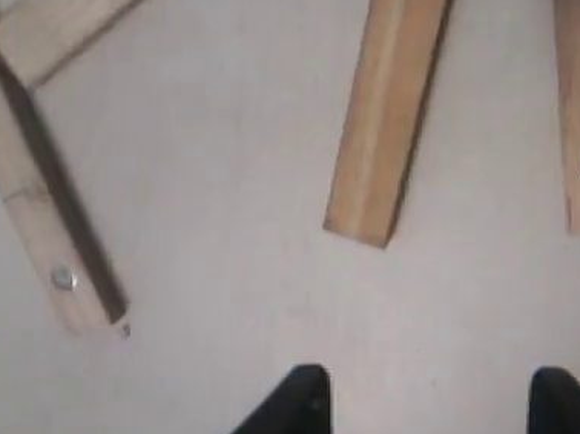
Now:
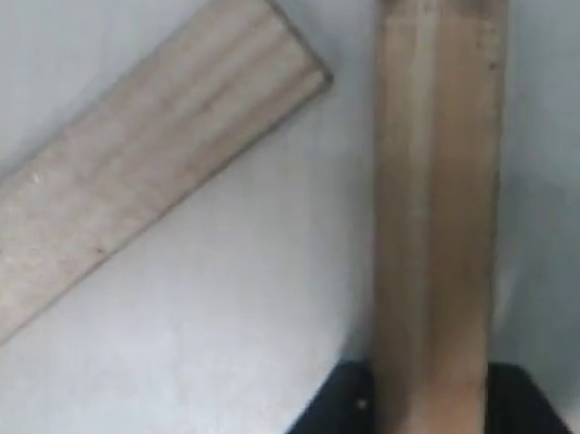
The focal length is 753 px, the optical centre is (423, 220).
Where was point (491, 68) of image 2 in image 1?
out of view
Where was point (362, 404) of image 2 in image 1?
on the gripper
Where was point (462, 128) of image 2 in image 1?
out of view
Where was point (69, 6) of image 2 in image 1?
out of view
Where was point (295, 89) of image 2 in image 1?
out of view
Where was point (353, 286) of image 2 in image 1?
out of view
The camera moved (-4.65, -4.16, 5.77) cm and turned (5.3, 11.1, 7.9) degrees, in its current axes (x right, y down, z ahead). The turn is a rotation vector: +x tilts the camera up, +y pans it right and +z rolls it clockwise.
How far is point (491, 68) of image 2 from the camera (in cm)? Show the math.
Match in image 1: out of view, so can't triangulate
Estimated depth ≈ 9.2 cm
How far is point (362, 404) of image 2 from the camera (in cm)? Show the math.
Match in image 1: it moves with the camera, so can't triangulate
Estimated depth ≈ 10.1 cm
